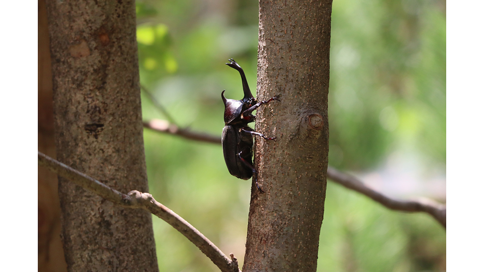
Q1. I need the length of the rhinoceros beetle at (240, 130).
(A) 12.2 centimeters
(B) 6.6 centimeters
(C) 3.6 centimeters
A1. (B)

Q2. From the camera, how far is the rhinoceros beetle at (240, 130)?
(A) 18.8 centimeters
(B) 12.1 centimeters
(C) 29.2 centimeters
(D) 7.8 centimeters
A2. (C)

